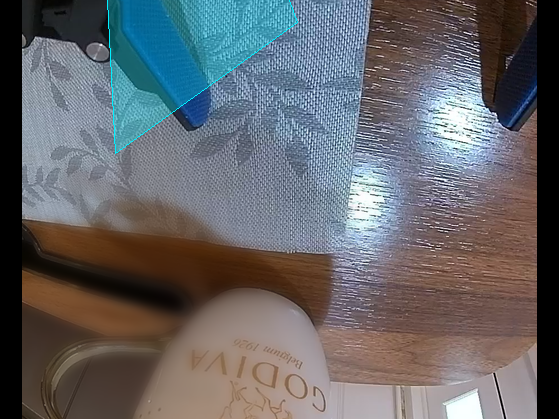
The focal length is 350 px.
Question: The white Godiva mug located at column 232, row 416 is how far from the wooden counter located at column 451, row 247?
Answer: 10.6 cm.

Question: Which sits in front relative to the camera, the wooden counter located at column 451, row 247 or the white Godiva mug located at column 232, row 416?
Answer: The white Godiva mug.

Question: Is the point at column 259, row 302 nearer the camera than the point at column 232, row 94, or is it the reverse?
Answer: The point at column 232, row 94.

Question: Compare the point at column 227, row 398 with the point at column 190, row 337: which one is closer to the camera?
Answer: The point at column 227, row 398.

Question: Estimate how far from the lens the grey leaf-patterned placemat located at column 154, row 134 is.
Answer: 12.6 cm.

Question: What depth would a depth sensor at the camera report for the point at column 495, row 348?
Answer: 16.2 cm.

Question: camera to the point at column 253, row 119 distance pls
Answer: 11.5 cm.

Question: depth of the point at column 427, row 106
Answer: 10.1 cm.

